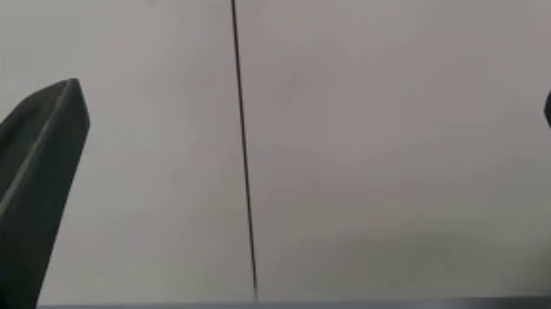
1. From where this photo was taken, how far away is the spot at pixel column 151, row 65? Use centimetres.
51.7 cm
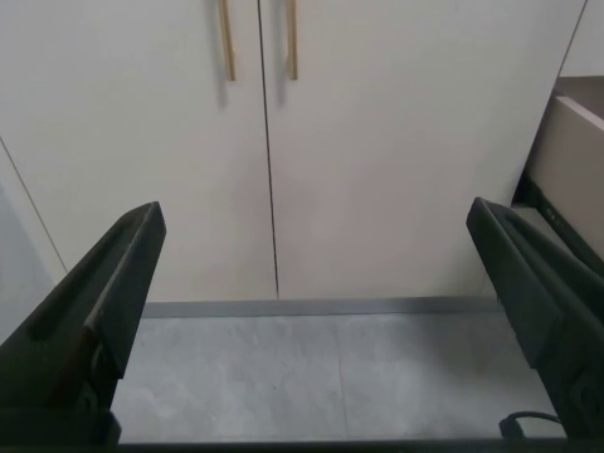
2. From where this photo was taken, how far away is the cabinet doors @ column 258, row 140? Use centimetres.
61.3 cm
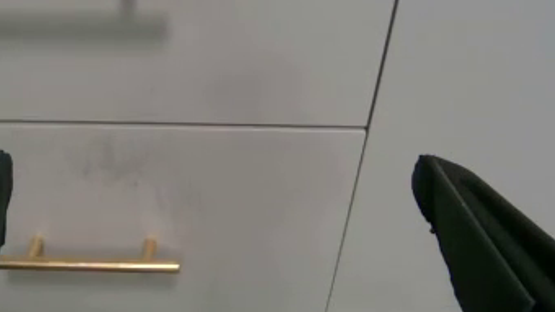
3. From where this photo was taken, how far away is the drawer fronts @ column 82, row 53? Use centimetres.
32.3 cm
